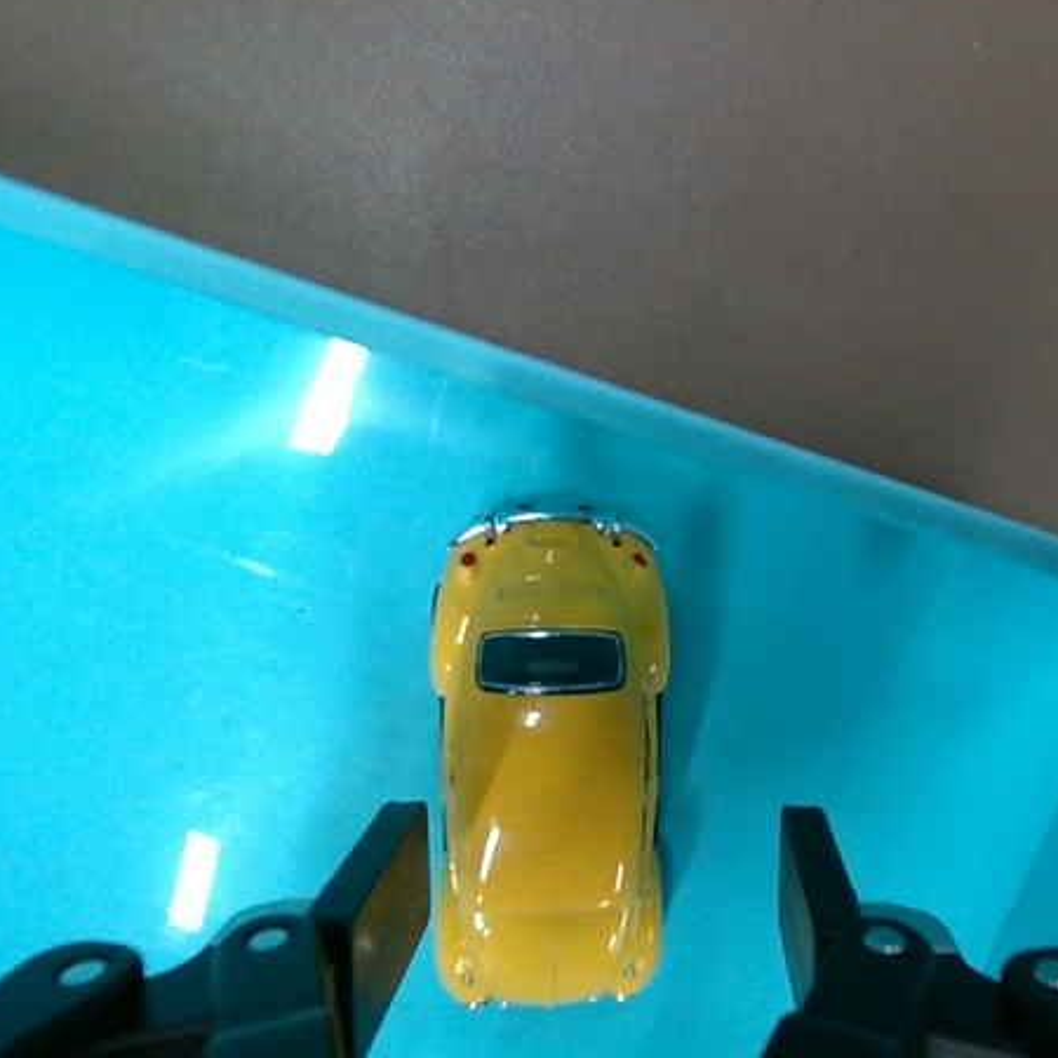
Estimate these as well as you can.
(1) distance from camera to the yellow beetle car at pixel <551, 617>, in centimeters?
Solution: 16.1
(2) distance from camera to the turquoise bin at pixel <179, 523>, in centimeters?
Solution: 18.4
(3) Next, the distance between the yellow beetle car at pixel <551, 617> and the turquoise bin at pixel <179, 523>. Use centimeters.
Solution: 8.4
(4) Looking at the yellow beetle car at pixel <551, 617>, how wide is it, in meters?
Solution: 0.039
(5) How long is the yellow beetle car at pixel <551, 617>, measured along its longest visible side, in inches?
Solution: 3.8
